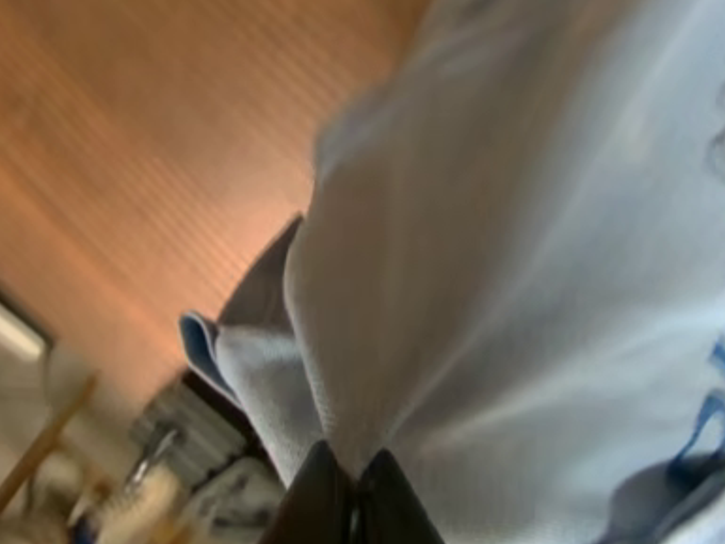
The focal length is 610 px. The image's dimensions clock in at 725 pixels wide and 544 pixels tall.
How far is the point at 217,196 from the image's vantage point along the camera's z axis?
0.293m

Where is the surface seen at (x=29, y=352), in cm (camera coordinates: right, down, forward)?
(-86.9, 21.1, 158.3)

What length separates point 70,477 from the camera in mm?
1325

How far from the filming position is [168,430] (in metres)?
0.338

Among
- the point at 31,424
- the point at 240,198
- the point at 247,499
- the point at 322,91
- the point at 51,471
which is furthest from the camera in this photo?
the point at 31,424

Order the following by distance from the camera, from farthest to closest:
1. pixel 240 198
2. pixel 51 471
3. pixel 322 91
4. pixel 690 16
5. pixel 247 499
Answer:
pixel 51 471, pixel 247 499, pixel 240 198, pixel 322 91, pixel 690 16

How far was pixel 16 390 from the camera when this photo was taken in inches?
65.27

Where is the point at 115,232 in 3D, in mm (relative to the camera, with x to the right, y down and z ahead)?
(-128, -21, 316)

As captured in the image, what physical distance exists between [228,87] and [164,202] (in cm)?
6.9

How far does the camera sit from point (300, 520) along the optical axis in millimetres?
68

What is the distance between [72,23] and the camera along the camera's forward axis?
27.1 centimetres

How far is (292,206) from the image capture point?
0.285m

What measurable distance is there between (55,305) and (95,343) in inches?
1.21

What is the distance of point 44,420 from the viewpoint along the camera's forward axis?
5.523 feet

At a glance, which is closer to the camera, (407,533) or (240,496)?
(407,533)

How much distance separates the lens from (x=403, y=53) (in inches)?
9.58

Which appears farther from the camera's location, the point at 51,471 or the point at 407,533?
the point at 51,471

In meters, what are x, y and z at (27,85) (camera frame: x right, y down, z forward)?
(-0.162, -0.090, 0.290)

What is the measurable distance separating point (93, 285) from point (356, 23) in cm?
20.3

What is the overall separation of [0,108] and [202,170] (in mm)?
110

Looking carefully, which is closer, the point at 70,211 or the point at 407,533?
the point at 407,533

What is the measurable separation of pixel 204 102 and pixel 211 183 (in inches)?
1.51

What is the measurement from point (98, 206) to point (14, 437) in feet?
5.738
